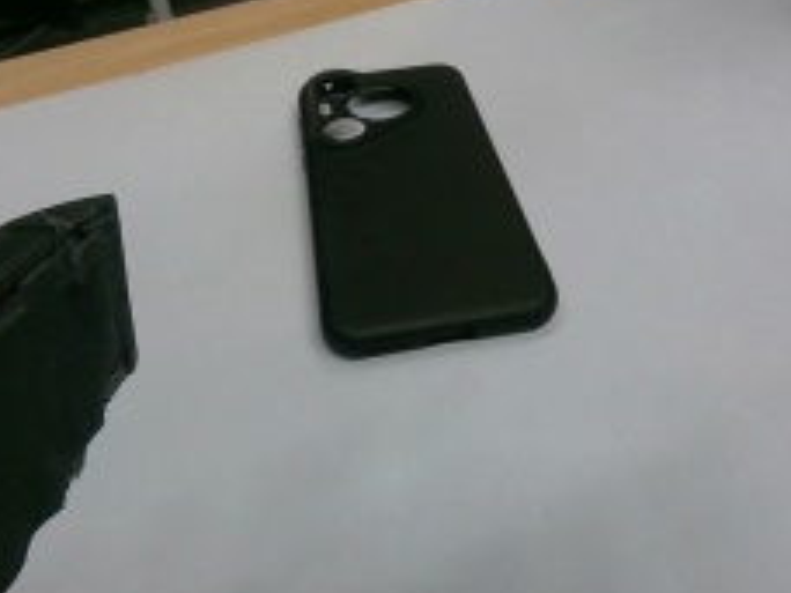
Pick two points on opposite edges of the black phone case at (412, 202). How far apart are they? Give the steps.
Real span ≈ 7.3 cm
Endpoints: (315, 219), (506, 187)
Span in the image = √((506 − 315)² + (219 − 187)²) = 194 px
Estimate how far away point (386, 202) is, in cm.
28.1
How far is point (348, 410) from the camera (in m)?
0.223
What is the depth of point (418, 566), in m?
0.187
